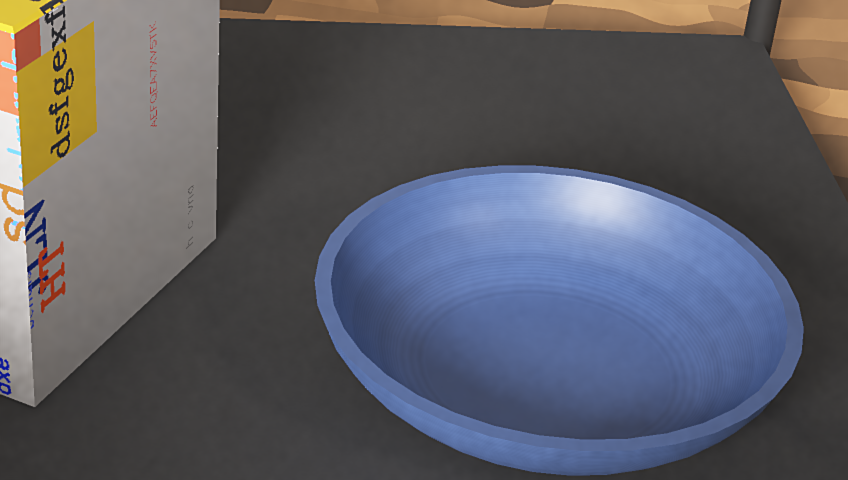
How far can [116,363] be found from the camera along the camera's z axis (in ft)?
1.100

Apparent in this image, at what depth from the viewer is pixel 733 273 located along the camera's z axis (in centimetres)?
34.8

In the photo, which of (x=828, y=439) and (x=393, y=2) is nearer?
(x=828, y=439)

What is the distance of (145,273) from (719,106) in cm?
16.6

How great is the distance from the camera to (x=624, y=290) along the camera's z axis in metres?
0.359

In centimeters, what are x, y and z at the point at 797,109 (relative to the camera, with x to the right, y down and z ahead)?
(9.5, -3.3, 44.4)

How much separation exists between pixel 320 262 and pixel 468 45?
0.144 metres

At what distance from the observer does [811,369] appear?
35.1 centimetres

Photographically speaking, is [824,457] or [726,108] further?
[726,108]

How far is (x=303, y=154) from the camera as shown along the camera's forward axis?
0.406m

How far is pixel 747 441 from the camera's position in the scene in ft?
1.085

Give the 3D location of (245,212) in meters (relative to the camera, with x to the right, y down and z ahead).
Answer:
(-0.039, -0.006, 0.383)

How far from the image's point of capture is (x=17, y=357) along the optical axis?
0.317 meters

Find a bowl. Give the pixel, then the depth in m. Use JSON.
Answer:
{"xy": [557, 317], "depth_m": 0.352}

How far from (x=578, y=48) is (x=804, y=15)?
0.286 feet

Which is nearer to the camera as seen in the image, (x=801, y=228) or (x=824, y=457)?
(x=824, y=457)

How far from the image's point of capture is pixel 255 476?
31.1 cm
